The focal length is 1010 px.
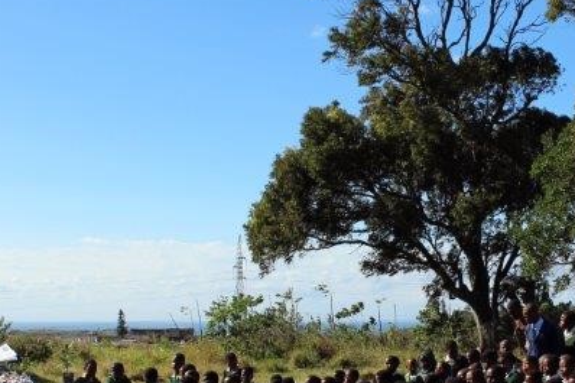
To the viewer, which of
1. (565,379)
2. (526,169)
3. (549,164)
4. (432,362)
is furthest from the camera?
(526,169)

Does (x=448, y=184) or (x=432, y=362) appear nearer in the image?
(x=432, y=362)

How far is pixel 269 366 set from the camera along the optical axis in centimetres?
2263

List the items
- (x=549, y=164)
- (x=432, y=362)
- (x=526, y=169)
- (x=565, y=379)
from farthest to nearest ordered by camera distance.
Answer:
(x=526, y=169)
(x=549, y=164)
(x=432, y=362)
(x=565, y=379)

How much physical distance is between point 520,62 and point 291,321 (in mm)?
8625

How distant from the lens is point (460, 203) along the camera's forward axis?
22.8m

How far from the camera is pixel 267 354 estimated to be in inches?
955

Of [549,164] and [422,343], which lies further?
[422,343]

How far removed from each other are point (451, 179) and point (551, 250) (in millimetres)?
4869

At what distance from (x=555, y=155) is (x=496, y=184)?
404 cm

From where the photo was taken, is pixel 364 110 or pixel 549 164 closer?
pixel 549 164

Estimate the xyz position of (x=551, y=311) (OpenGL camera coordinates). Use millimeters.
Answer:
(5834, -2652, -21921)

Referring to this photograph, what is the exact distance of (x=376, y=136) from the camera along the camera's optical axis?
23.8m

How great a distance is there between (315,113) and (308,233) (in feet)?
9.35

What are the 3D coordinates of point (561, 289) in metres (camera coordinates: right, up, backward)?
(5.43, -1.94, -19.63)

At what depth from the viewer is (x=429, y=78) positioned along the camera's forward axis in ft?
77.9

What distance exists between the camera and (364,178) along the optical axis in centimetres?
2394

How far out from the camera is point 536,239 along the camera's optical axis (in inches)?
756

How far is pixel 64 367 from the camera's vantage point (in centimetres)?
2109

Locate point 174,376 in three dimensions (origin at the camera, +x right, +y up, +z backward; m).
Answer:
(-1.47, -2.41, -13.28)

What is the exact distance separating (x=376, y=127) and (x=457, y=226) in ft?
9.80

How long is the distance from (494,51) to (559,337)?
13957mm

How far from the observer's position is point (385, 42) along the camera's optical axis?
24413mm
